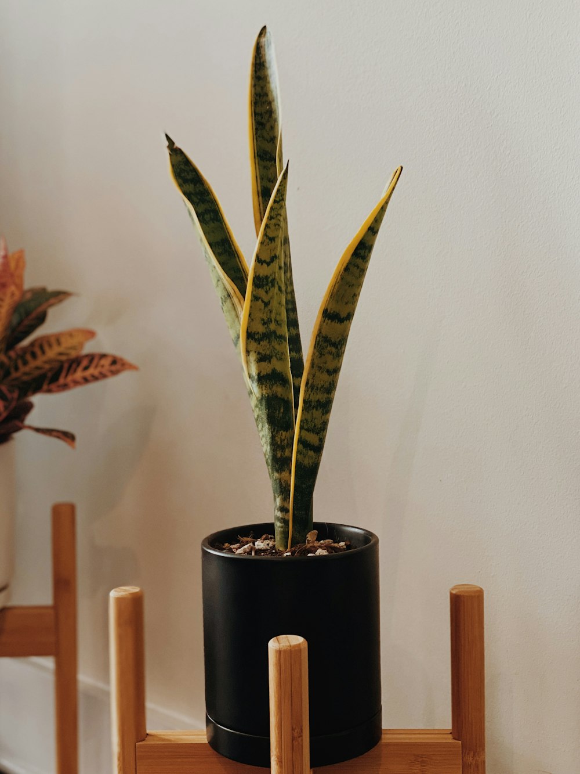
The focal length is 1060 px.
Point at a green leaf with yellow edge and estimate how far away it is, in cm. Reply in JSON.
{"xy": [271, 172], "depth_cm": 92.8}
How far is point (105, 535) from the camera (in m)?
1.410
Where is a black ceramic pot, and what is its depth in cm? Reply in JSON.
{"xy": [306, 614], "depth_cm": 80.9}
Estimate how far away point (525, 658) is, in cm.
98.6
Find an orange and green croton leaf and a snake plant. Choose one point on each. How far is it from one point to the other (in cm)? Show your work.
Orange and green croton leaf: pixel (75, 374), depth ≈ 123.0 cm
Snake plant: pixel (275, 306), depth ≈ 83.7 cm
Gap across the image ≈ 24.3 cm
Depth gap = 123.0 - 83.7 = 39.3 cm
Distance = √(gap across the image² + depth gap²) = √(24.3² + 39.3²) = 46.2 cm
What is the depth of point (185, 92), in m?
1.249
